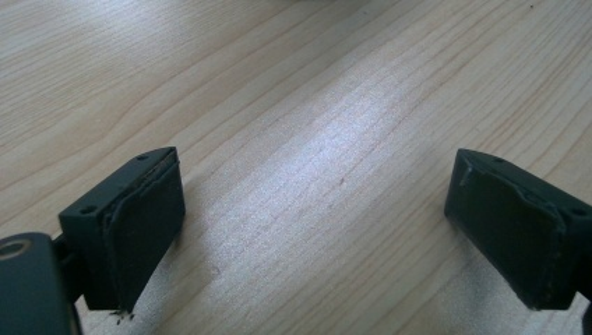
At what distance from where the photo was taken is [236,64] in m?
0.124

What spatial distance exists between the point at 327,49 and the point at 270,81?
29mm

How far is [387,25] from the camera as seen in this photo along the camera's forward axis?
0.134 metres

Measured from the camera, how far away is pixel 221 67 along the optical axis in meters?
0.123

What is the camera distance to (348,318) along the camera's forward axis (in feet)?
0.285

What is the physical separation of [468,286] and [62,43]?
17.9 centimetres

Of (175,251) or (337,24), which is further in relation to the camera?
(337,24)

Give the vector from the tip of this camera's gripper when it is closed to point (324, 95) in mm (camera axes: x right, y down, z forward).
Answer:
(1, -35, 6)

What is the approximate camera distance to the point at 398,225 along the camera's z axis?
0.322 feet

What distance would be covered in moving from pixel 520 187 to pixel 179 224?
8.9cm

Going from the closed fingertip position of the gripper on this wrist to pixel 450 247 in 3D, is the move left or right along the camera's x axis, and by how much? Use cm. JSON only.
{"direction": "right", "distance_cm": 3.9}

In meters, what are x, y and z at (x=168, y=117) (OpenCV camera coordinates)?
(-0.048, -0.018, 0.113)

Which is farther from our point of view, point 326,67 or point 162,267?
point 326,67

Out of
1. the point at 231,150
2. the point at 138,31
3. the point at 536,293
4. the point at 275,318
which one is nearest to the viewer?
the point at 536,293

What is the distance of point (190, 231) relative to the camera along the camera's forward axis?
9.7 cm

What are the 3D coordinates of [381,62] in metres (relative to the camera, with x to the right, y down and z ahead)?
(0.036, -0.044, 0.125)

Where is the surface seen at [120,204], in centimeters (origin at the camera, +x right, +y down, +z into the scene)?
(-3.6, 0.8, 6.3)

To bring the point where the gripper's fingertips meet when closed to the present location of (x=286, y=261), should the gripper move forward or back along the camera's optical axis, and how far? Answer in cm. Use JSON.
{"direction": "back", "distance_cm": 1.9}

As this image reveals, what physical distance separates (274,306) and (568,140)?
12.1 centimetres

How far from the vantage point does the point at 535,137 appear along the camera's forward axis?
111mm

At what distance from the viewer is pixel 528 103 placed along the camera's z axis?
11.7 cm

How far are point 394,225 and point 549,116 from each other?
0.255 feet

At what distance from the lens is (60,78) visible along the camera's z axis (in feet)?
0.393

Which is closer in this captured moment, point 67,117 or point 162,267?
point 162,267

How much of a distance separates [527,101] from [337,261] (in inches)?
3.90

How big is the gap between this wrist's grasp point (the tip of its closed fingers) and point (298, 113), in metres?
0.028

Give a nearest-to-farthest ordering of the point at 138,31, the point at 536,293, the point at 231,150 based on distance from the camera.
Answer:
1. the point at 536,293
2. the point at 231,150
3. the point at 138,31
